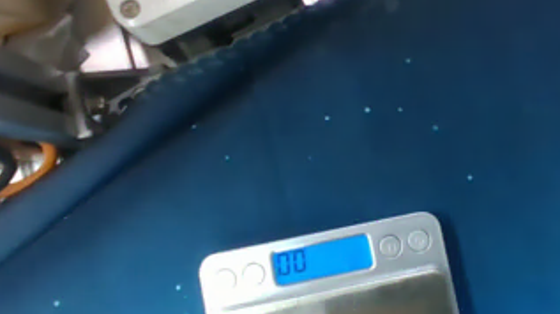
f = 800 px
<question>Any idea how far point 301,307 is from point 71,89? Give it in inches. Tell me briefly.</question>
<answer>Around 5.1 inches.</answer>
<question>Any idea how far point 352,85 is from point 159,85? Give it in inches. Tell me briefly.</question>
<answer>Around 3.3 inches.</answer>
<question>Any idea how far point 499,22 is from point 495,281? Give it in inches. Tell me briefly.</question>
<answer>Around 4.5 inches.</answer>
